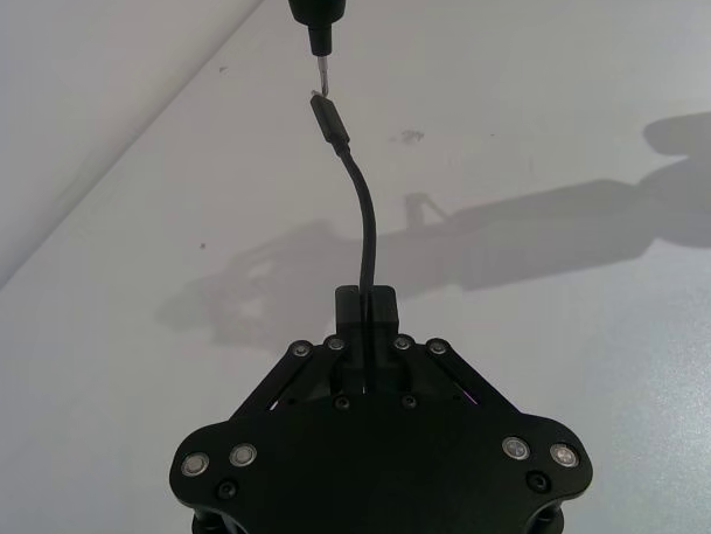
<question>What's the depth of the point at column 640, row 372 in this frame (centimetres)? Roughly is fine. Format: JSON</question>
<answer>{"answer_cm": 22}</answer>
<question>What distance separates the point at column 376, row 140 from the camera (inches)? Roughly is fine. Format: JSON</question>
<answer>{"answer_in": 15}</answer>
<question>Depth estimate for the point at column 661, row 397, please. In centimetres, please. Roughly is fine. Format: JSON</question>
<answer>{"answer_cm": 21}</answer>
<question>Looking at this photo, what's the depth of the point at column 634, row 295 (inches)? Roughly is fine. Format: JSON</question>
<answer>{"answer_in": 10}</answer>
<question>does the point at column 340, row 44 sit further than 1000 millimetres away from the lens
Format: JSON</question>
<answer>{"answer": false}</answer>
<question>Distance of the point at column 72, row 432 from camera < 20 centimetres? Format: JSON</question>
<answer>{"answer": false}</answer>
